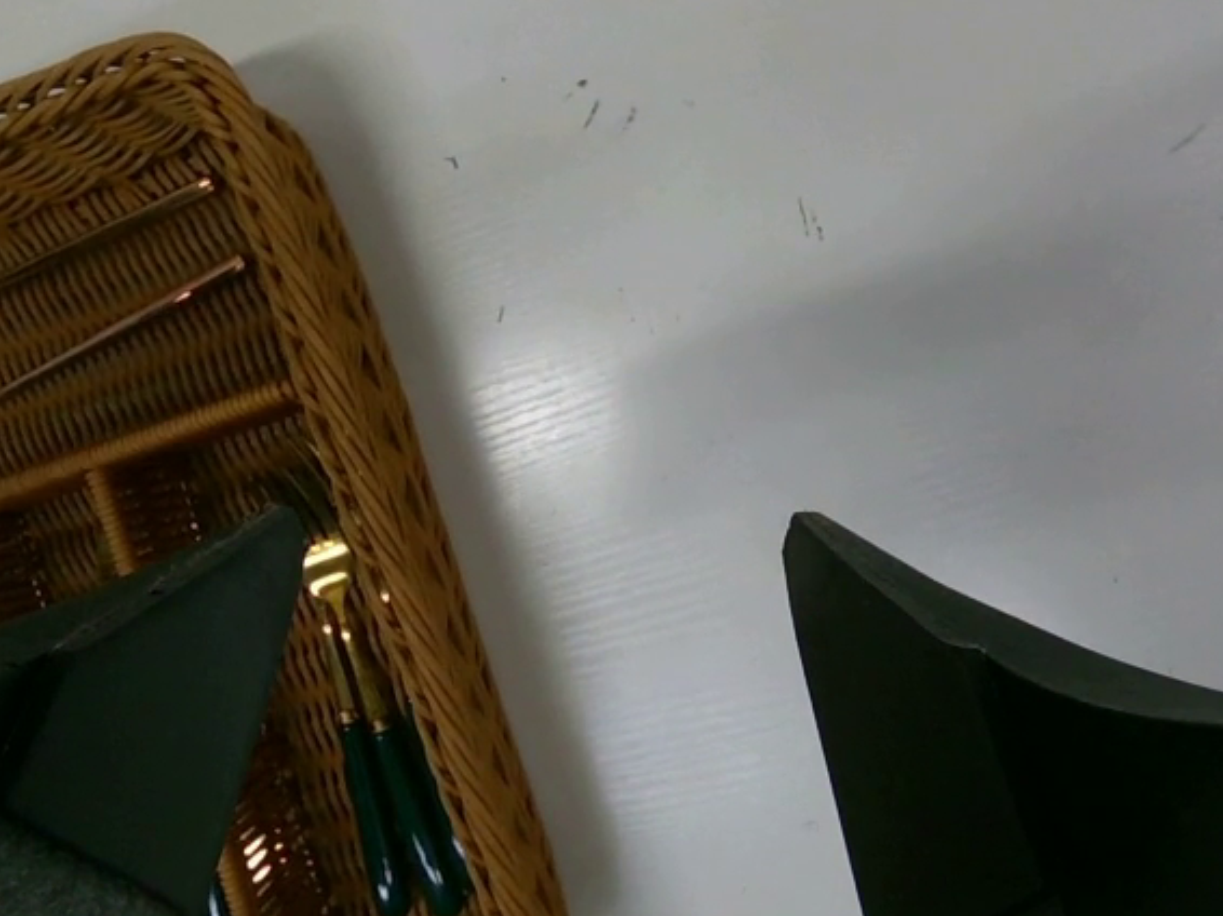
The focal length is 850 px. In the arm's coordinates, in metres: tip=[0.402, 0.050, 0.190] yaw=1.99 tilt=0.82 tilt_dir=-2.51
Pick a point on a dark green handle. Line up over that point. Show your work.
Dark green handle: at (383, 852)
Spot straight below the gripper: (659, 435)
Offset right in the image ≈ -0.105 m
Offset up in the image ≈ -0.165 m
Image right, in the arm's axes = (cos(yaw), sin(yaw)) = (cos(1.99), sin(1.99)) = (-0.407, 0.913)
Image up, in the arm's axes = (-sin(yaw), cos(yaw)) = (-0.913, -0.407)
Move = offset right · image right + offset up · image up = -0.105 · (-0.407, 0.913) + (-0.165) · (-0.913, -0.407) = (0.193, -0.029) m
Target = tip + move = (0.402, 0.050) + (0.193, -0.029) = (0.595, 0.021) m
Length of the move = √(0.193² + (-0.029)²) = 0.195 m
Already lined up (within 0.02 m)? 0.195 ≥ 0.02, so no
